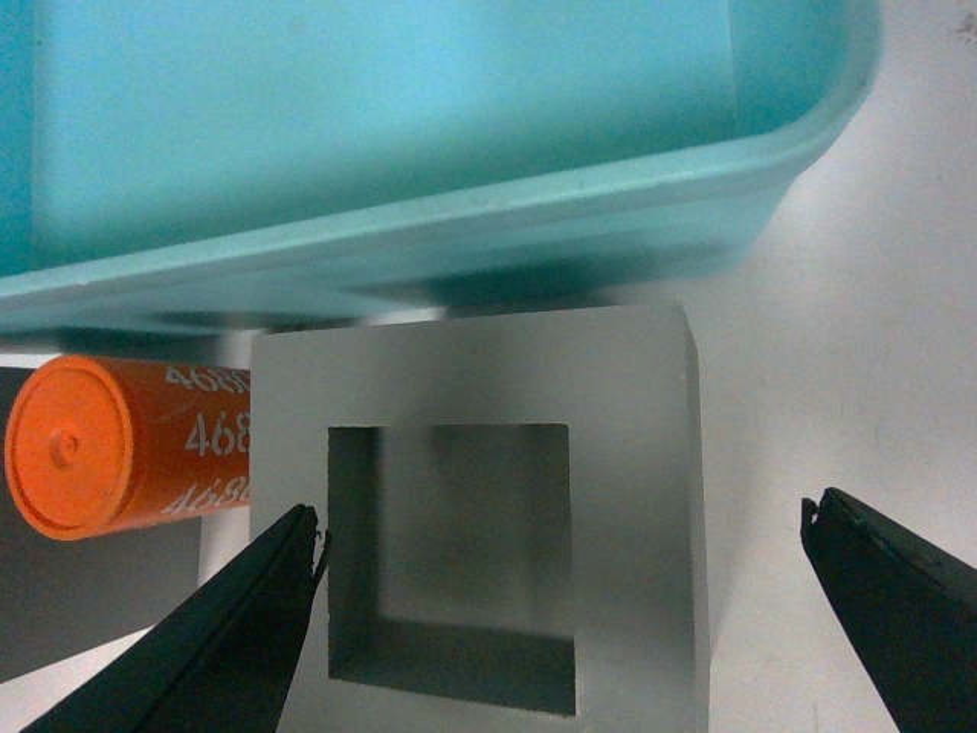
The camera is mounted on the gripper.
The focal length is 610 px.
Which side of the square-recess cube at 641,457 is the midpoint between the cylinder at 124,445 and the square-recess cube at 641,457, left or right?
Left.
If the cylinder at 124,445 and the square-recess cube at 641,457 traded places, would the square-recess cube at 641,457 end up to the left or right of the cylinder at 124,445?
Left.
